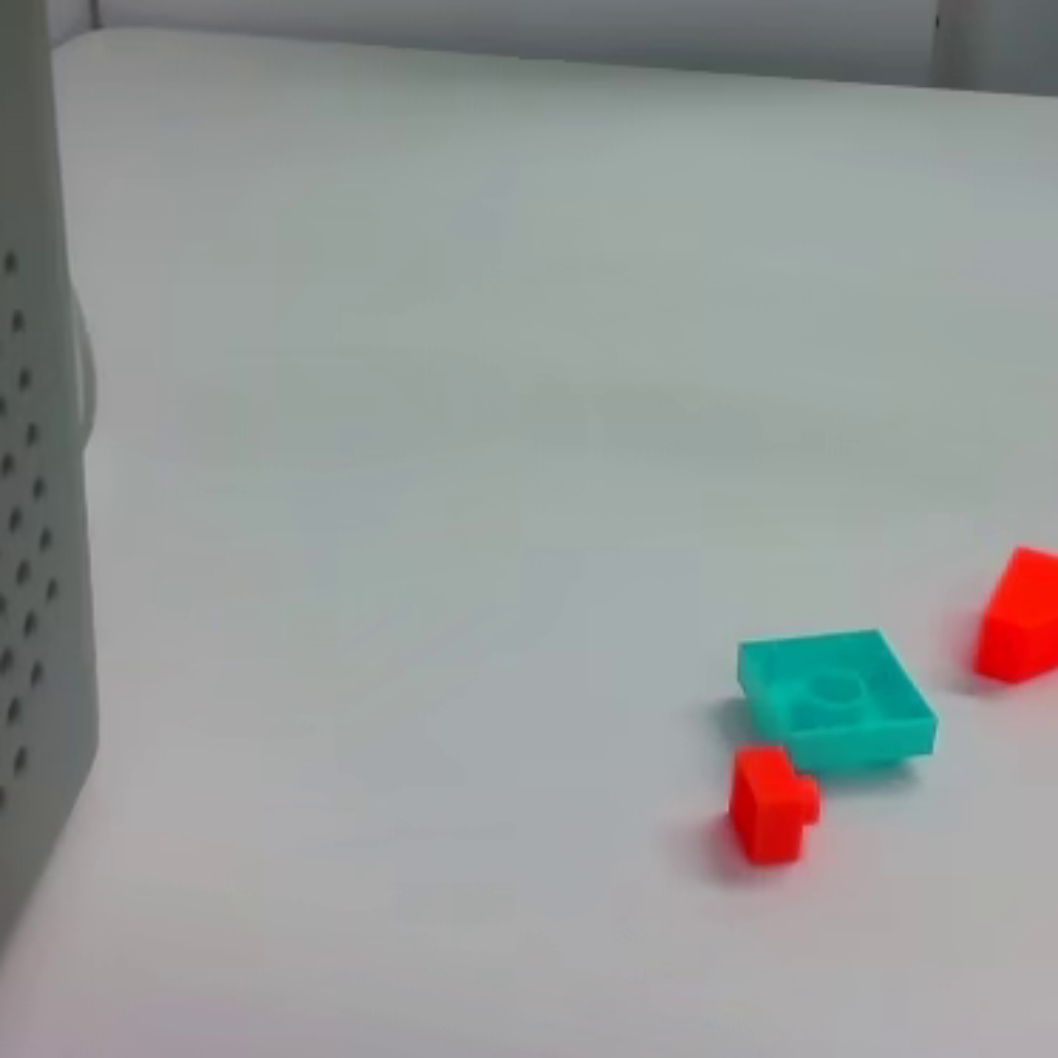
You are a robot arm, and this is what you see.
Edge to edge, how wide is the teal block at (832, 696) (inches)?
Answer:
Best guess: 1.3 inches.
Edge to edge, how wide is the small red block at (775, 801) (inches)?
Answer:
Best guess: 0.7 inches.
